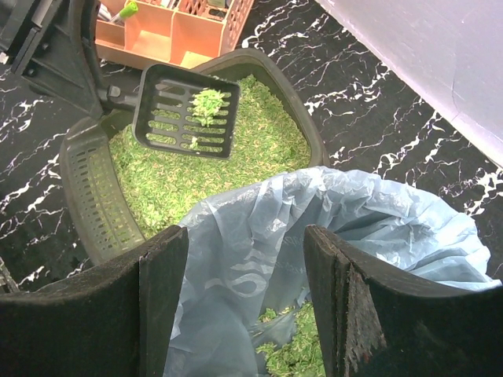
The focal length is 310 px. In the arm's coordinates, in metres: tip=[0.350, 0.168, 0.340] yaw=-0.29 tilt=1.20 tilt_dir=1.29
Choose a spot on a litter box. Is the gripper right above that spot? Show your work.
Litter box: pixel (104, 220)
Spot straight below the gripper: (240, 248)
Offset right in the image ≈ -0.184 m
Offset up in the image ≈ 0.059 m
Image right, in the arm's axes = (cos(yaw), sin(yaw)) = (cos(-0.29), sin(-0.29)) = (0.958, -0.286)
Image up, in the arm's axes = (-sin(yaw), cos(yaw)) = (0.286, 0.958)
Move = offset right × image right + offset up × image up = -0.184 × (0.958, -0.286) + 0.059 × (0.286, 0.958) = (-0.159, 0.109) m
Target = tip + move = (0.350, 0.168) + (-0.159, 0.109) = (0.191, 0.277) m
Distance to move = √((-0.159)² + 0.109²) = 0.193 m
Lined up (within 0.02 m)? 0.193 ≥ 0.02, so no
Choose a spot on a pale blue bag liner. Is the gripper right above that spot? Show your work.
Pale blue bag liner: pixel (245, 269)
Spot straight below the gripper: (240, 248)
Offset right in the image ≈ 0.004 m
Offset up in the image ≈ -0.012 m
Image right, in the arm's axes = (cos(yaw), sin(yaw)) = (cos(-0.29), sin(-0.29)) = (0.958, -0.286)
Image up, in the arm's axes = (-sin(yaw), cos(yaw)) = (0.286, 0.958)
Move = offset right × image right + offset up × image up = 0.004 × (0.958, -0.286) + (-0.012) × (0.286, 0.958) = (0.000, -0.013) m
Target = tip + move = (0.350, 0.168) + (0.000, -0.013) = (0.350, 0.155) m
Distance to move = √(0.000² + (-0.013)²) = 0.013 m
Lined up (within 0.02 m)? 0.013 < 0.02, so yes
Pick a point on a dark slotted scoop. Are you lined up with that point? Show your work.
Dark slotted scoop: pixel (175, 135)
Spot straight below the gripper: (240, 248)
Offset right in the image ≈ -0.081 m
Offset up in the image ≈ 0.148 m
Image right, in the arm's axes = (cos(yaw), sin(yaw)) = (cos(-0.29), sin(-0.29)) = (0.958, -0.286)
Image up, in the arm's axes = (-sin(yaw), cos(yaw)) = (0.286, 0.958)
Move = offset right × image right + offset up × image up = -0.081 × (0.958, -0.286) + 0.148 × (0.286, 0.958) = (-0.035, 0.165) m
Target = tip + move = (0.350, 0.168) + (-0.035, 0.165) = (0.315, 0.333) m
Distance to move = √((-0.035)² + 0.165²) = 0.169 m
Lined up (within 0.02 m)? 0.169 ≥ 0.02, so no
